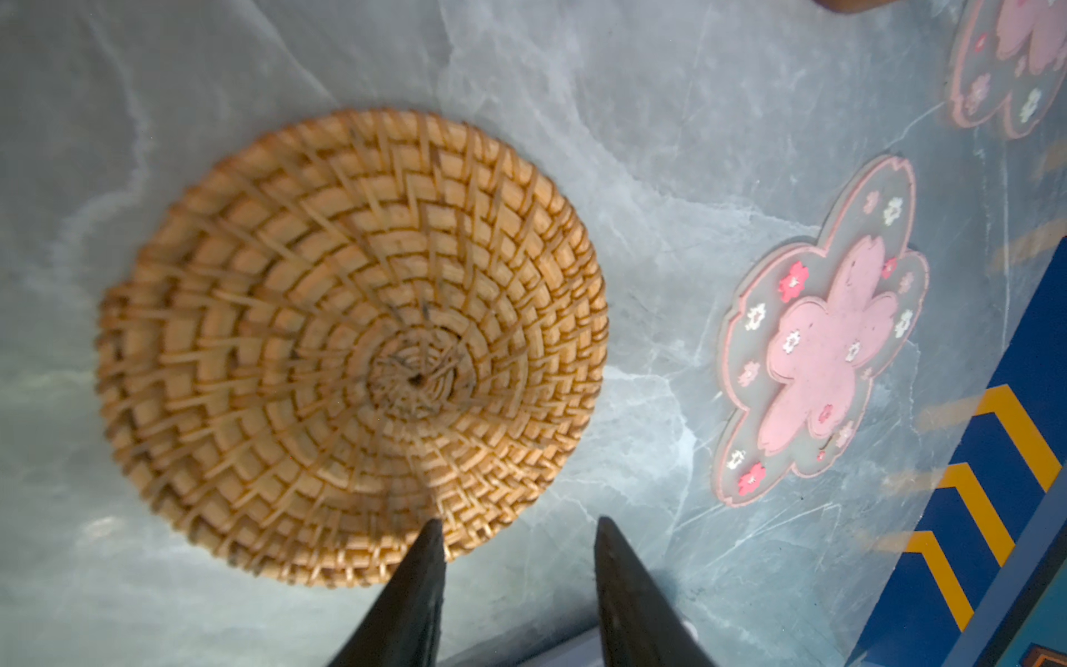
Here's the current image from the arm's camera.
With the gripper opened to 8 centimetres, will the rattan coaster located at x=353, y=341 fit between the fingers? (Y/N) N
